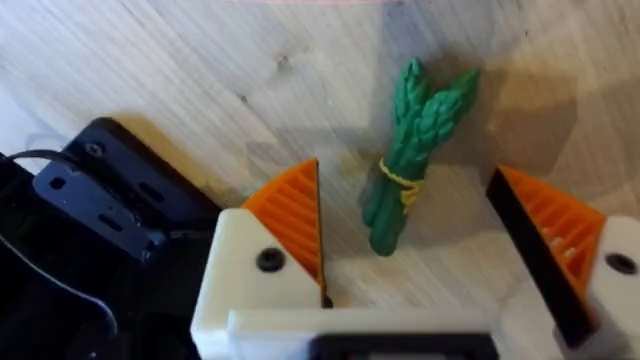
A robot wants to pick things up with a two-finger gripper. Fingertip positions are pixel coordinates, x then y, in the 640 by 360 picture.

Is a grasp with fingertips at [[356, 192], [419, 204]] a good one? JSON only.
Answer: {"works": true}

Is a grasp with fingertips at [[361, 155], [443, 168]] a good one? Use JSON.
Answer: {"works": true}

